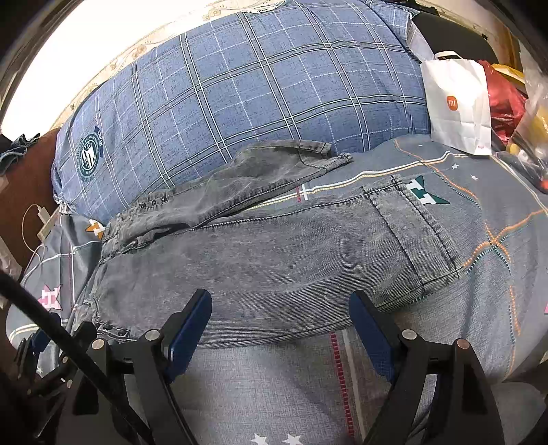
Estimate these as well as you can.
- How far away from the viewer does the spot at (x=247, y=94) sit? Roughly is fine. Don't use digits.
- Three hundred eighty-two millimetres
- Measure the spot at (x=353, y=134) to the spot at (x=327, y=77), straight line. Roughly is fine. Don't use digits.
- One hundred forty-six millimetres
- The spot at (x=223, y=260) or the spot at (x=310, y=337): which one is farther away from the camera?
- The spot at (x=223, y=260)
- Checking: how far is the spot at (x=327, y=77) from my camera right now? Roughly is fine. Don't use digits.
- Three hundred sixty-five millimetres
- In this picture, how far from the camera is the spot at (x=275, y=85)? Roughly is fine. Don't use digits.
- Three hundred seventy-five millimetres
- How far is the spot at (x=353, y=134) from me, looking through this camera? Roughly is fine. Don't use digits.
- Four hundred twenty-two millimetres
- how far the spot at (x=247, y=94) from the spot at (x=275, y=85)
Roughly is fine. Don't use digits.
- Sixty-four millimetres
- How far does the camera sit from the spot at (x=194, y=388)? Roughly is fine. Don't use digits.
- One hundred fifty-eight millimetres
